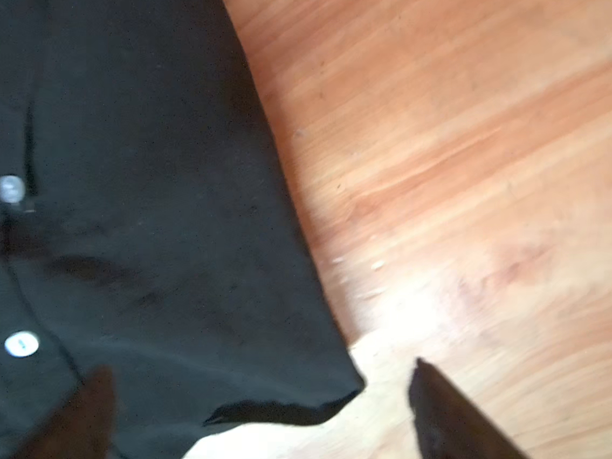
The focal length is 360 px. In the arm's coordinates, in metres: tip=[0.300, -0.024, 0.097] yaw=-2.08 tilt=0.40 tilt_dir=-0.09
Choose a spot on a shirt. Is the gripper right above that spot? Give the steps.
Shirt: pixel (122, 144)
Going straight down, the gripper lands at: (295, 279)
Gap right in the picture ≈ -0.080 m
Gap up in the picture ≈ 0.059 m
Picture right, in the arm's axes = (cos(yaw), sin(yaw)) = (cos(-2.08), sin(-2.08)) = (-0.487, -0.873)
Picture up, in the arm's axes = (-sin(yaw), cos(yaw)) = (0.873, -0.487)
Move = gap right * picture right + gap up * picture up = -0.080 * (-0.487, -0.873) + 0.059 * (0.873, -0.487) = (0.090, 0.041) m
New position = tip + move = (0.300, -0.024) + (0.090, 0.041) = (0.390, 0.017) m
Distance to move = sqrt(0.090^2 + 0.041^2) = 0.099 m
Lined up (within 0.02 m)? 0.099 >= 0.02, so no
